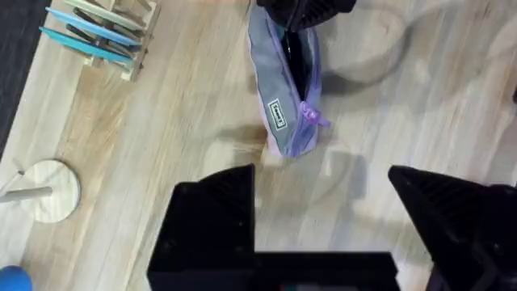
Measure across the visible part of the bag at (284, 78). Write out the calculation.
Physical span ≈ 8.6 cm
Opposite edges: (256, 82), (320, 74)
Span in the image = √((320 - 256)² + (82 - 74)²) = 64 px
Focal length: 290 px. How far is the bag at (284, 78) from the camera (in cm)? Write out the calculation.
Distance from the camera = focal length × physical span / span in the image = 290 × 8.6 / 64 = 39.0 cm
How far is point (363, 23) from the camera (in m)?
0.441
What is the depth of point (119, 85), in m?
0.472
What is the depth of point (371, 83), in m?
0.439
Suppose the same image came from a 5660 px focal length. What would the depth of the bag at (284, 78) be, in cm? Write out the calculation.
Distance from the camera = focal length × physical span / span in the image = 5660 × 8.6 / 64 = 760.6 cm
